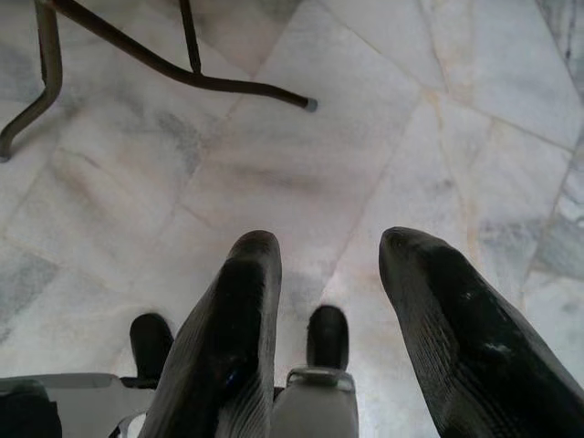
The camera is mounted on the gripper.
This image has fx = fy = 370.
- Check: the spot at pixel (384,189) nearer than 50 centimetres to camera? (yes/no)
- No.
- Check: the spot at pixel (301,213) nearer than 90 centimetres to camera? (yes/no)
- Yes.
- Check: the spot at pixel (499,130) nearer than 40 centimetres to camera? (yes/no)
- No.
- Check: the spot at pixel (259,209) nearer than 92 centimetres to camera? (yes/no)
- Yes.
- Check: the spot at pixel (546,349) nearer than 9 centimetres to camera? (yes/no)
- Yes.
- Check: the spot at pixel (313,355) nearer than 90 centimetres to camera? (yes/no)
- Yes.
